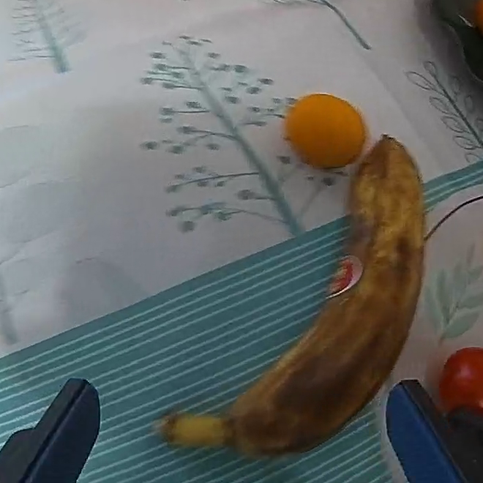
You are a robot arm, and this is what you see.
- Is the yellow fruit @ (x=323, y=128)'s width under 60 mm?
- Yep.
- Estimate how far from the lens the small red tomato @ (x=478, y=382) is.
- 150 mm.
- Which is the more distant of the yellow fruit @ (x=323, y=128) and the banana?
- The yellow fruit.
